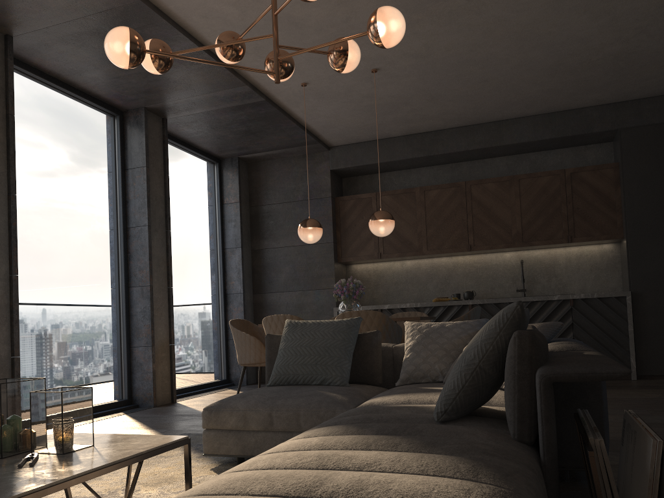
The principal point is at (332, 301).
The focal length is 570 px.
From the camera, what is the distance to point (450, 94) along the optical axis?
19.4 feet

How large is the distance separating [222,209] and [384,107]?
2616 mm

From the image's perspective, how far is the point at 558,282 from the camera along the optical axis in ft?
22.8

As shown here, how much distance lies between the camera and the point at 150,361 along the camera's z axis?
565 centimetres

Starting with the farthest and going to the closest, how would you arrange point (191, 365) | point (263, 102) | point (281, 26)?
1. point (191, 365)
2. point (263, 102)
3. point (281, 26)

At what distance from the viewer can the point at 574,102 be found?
6281 mm

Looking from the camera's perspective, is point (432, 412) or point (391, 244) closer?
point (432, 412)

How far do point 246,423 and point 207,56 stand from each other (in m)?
3.28

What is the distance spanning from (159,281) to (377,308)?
2650mm

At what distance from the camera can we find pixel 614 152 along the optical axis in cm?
673

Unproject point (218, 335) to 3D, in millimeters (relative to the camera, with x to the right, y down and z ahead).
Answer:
(-1471, 440, 7404)

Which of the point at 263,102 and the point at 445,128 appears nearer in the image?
the point at 263,102

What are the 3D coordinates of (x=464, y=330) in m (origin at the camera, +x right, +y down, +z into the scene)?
(0.77, 0.17, 3.34)

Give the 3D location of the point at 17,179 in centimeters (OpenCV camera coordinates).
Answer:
(-255, -99, 463)

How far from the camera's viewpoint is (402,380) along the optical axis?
328 centimetres

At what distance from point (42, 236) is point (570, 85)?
206 inches

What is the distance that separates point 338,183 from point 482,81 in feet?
8.53

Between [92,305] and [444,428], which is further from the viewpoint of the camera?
[92,305]

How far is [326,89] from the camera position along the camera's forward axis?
223 inches

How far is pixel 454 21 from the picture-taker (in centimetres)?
446

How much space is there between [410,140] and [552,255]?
88.4 inches

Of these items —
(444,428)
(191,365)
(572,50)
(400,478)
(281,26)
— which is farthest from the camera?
(191,365)

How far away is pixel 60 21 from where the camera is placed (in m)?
4.14
